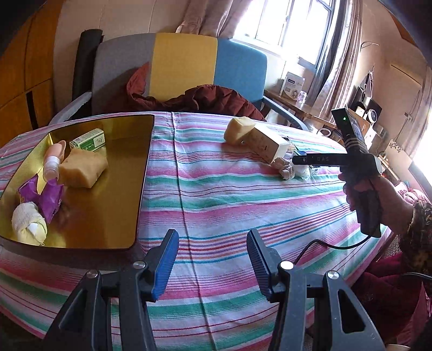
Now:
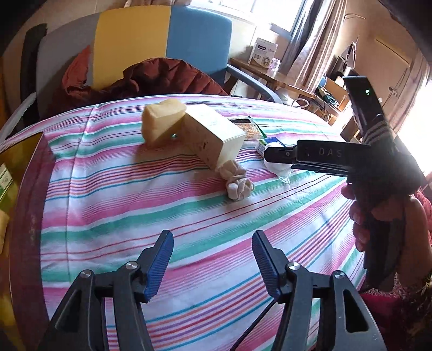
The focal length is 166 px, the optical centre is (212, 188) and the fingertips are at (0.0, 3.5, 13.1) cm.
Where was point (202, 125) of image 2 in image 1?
[266, 135]
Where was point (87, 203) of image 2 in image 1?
[192, 167]
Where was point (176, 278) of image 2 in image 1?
[259, 209]
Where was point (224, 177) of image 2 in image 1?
[277, 167]
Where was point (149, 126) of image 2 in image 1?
[235, 130]
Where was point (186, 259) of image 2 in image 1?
[262, 200]
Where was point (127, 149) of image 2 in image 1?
[214, 143]
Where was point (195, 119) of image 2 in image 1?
[260, 131]
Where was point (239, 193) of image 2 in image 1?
[289, 174]
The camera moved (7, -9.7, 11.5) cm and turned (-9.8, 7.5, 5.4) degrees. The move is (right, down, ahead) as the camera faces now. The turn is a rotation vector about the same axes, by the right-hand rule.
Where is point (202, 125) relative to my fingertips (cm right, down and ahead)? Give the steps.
Match in image 1: (266, 135)
Lens distortion: too large to triangulate
Estimated depth ≈ 20.3 cm
Right of the camera ≈ -1.2 cm
Down from the camera ≈ -8.0 cm
From the fingertips = (right, down, depth) - fingertips = (-1.2, -8.0, 20.3) - (0.0, 3.5, 13.1) = (-1.2, -11.5, 7.2) cm
If I closed now, would that point be between the fingertips? no
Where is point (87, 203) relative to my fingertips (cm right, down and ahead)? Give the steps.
Match in image 1: (192, 167)
Lens distortion: too large to triangulate
Estimated depth ≈ 15.2 cm
Right of the camera ≈ -14.5 cm
Down from the camera ≈ 1.7 cm
From the fingertips = (right, down, depth) - fingertips = (-14.5, 1.7, 15.2) - (0.0, 3.5, 13.1) = (-14.5, -1.8, 2.1) cm
If I closed now, would that point be between the fingertips? no
